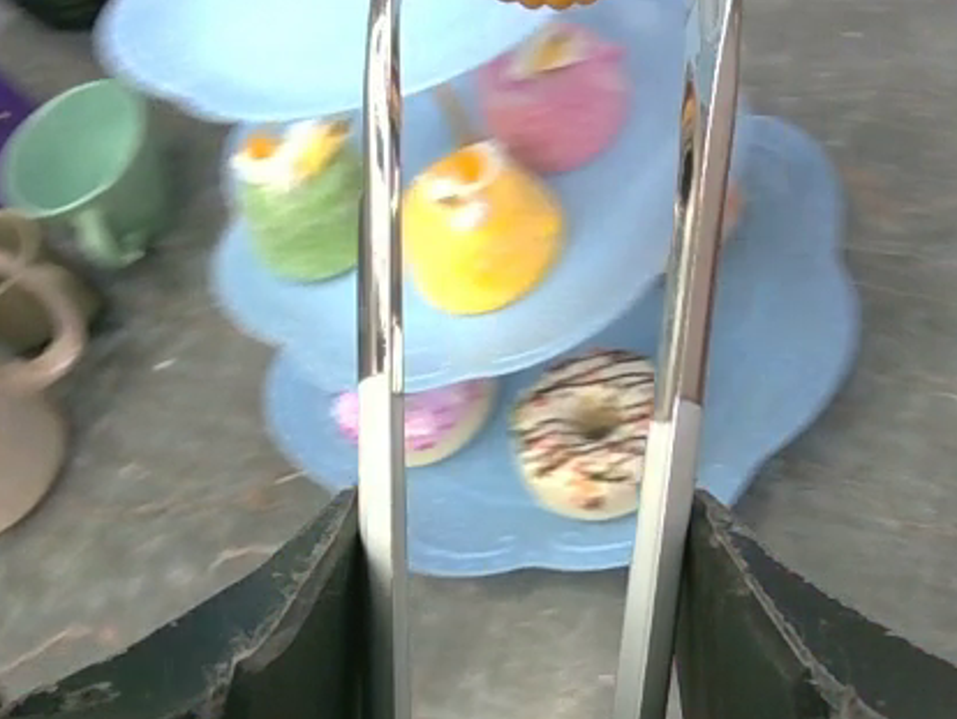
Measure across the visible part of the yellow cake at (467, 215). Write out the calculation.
True size ≈ 5.1 cm
Edges: (433, 164), (521, 295)
Size in pixels = sqrt((521 - 433)^2 + (295 - 164)^2) = 158 px
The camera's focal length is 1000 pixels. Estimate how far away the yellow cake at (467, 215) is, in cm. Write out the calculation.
Depth = focal length * true size / size in pixels = 1000 * 5.1 / 158 = 32.3 cm
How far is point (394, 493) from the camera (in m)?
0.13
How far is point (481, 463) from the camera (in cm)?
41.7
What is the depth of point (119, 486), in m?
0.48
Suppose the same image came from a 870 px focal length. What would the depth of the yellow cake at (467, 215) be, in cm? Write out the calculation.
Depth = focal length * true size / size in pixels = 870 * 5.1 / 158 = 28.1 cm
